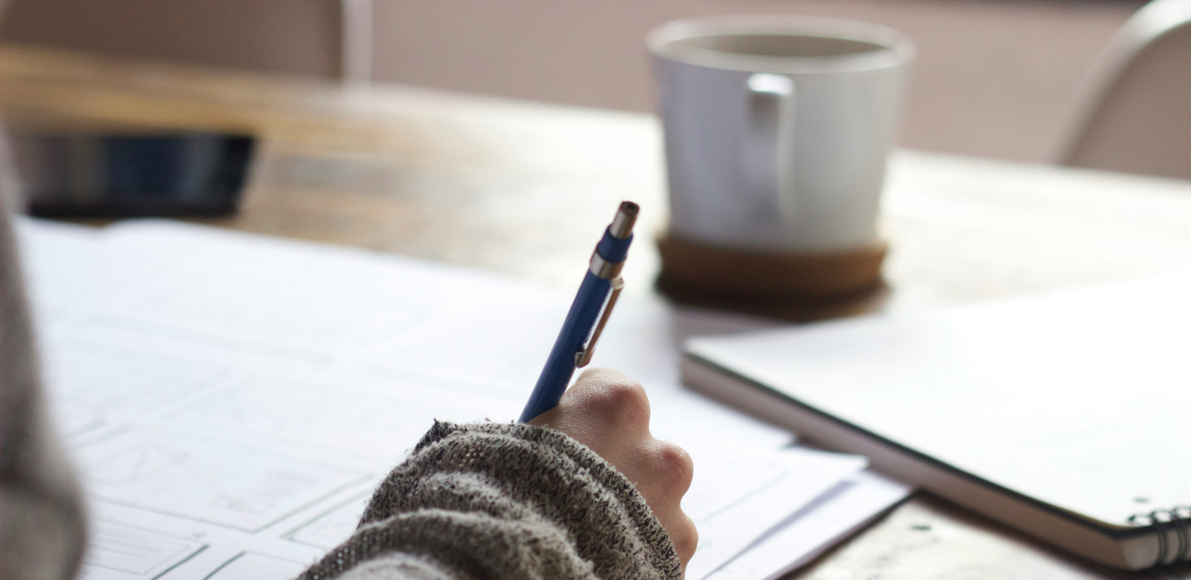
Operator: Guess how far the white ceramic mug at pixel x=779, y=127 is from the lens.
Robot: Looks like 63 cm.
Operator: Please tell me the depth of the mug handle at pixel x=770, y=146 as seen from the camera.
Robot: 63 cm.
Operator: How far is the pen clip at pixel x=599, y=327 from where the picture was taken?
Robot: It's about 45 cm away.
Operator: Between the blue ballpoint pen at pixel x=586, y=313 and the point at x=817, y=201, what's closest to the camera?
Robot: That would be the blue ballpoint pen at pixel x=586, y=313.
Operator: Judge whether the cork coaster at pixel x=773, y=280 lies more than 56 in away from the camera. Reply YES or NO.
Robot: NO
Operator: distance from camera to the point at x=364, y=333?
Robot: Around 63 cm.
